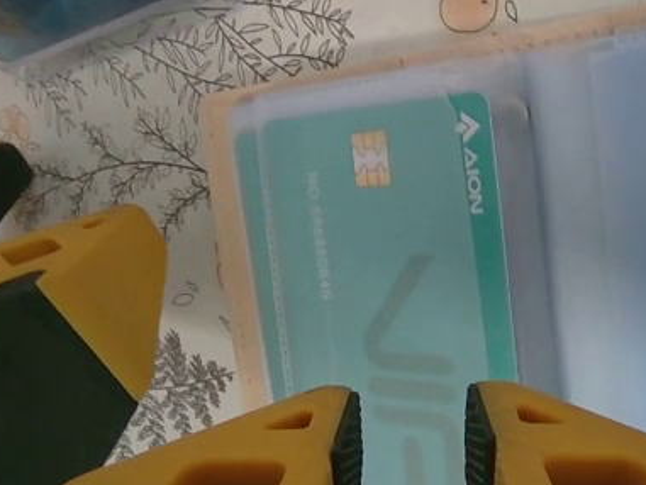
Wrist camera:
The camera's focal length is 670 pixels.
- How much farther forward along the tool axis is the teal credit card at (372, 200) than the fingertips? Use centimetres. Number only.
= 5.2
- For a straight-on approach to the teal credit card, what lateral and vertical repositioning does the gripper need first? Use centimetres. Number only. Use signs: + is left and down.
= [+0.8, -0.6]
